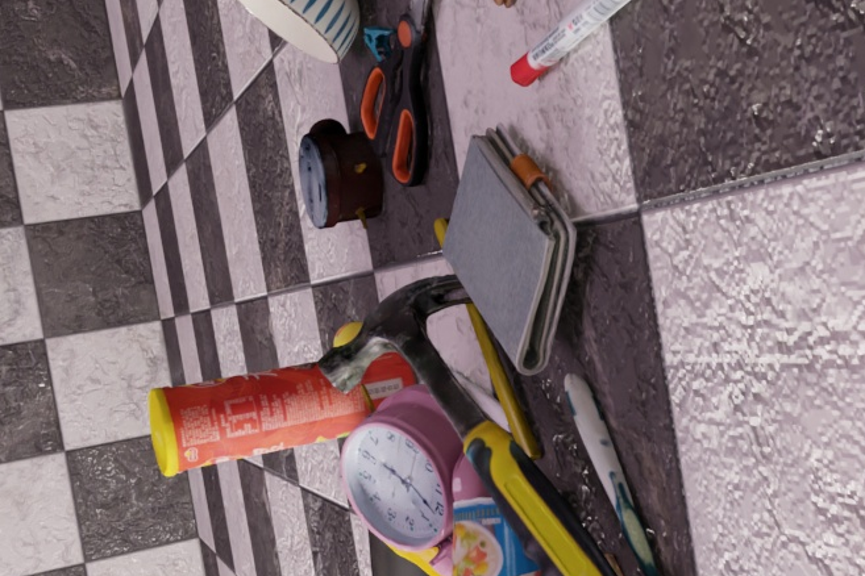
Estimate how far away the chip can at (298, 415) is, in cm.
100.0
